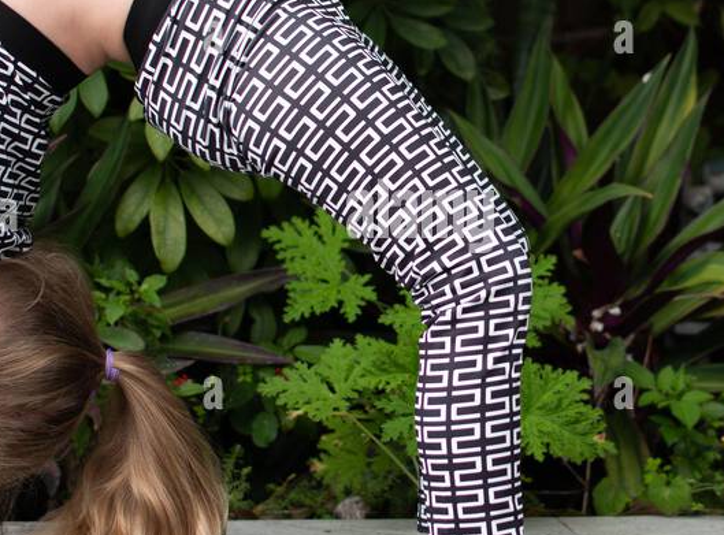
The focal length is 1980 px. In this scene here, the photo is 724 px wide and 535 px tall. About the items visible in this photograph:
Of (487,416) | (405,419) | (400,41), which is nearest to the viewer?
(487,416)

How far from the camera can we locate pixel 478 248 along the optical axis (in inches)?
96.5

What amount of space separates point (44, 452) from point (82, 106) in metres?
1.31

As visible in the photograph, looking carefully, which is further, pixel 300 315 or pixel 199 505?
pixel 300 315

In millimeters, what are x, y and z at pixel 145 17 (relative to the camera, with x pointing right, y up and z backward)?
(-280, 324, -2570)

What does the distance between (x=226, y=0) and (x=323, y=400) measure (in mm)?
1123

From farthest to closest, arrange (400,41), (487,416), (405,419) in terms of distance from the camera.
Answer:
1. (400,41)
2. (405,419)
3. (487,416)

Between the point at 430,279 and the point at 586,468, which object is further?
the point at 586,468

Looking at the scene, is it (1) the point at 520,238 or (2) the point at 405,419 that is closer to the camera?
(1) the point at 520,238

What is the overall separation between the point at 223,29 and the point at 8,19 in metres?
0.28

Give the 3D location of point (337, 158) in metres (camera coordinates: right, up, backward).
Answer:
(-0.03, 0.14, -2.50)

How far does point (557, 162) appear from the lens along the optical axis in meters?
4.30

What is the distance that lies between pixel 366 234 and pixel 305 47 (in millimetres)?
251

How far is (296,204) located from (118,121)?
436mm

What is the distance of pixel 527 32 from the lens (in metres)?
4.80

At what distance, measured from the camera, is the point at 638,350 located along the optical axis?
161 inches

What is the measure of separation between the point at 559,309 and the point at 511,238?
1.21 m

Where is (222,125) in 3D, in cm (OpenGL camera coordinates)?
(-18, 19, -259)

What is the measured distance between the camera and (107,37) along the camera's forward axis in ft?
8.58

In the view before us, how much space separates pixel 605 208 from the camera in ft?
13.5

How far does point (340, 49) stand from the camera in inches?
99.2

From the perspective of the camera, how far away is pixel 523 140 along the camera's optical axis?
4.20 meters

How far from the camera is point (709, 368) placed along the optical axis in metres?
4.08
